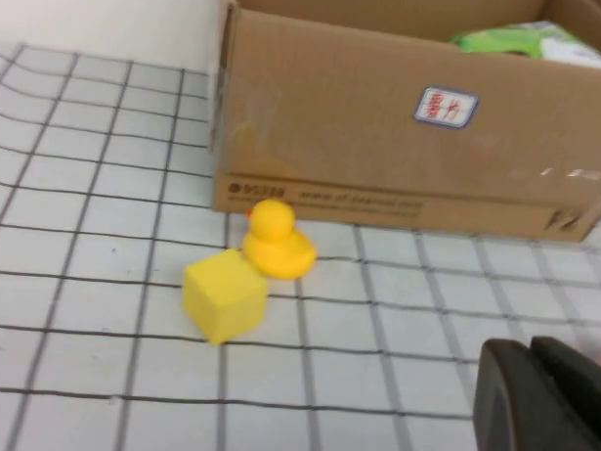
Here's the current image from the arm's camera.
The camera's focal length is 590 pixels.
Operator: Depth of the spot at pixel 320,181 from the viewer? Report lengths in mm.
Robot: Roughly 417mm from the viewpoint.
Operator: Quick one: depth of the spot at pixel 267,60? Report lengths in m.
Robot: Looks like 0.35m.
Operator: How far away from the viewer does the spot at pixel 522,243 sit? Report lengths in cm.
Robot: Looks like 48cm.
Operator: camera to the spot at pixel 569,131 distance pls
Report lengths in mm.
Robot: Around 408mm.
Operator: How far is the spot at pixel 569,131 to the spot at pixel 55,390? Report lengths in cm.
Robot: Roughly 36cm.
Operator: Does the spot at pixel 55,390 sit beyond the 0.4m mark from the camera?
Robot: No.
